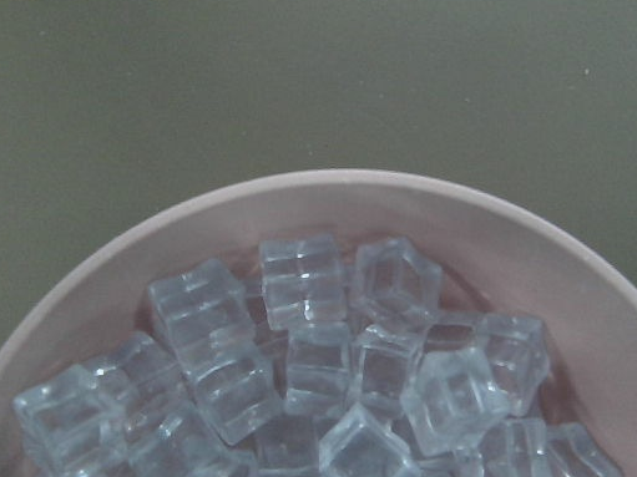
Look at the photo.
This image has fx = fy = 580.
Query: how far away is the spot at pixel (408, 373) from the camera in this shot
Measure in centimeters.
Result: Its depth is about 17.6 centimeters.
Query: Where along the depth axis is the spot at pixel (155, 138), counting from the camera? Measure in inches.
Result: Roughly 9.9 inches from the viewpoint.
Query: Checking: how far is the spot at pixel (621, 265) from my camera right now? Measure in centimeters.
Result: It's about 23.4 centimeters away.
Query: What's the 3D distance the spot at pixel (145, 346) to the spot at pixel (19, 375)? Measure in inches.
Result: 1.5 inches
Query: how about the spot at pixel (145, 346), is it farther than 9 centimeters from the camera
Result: Yes
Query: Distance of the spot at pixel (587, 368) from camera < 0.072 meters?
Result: No
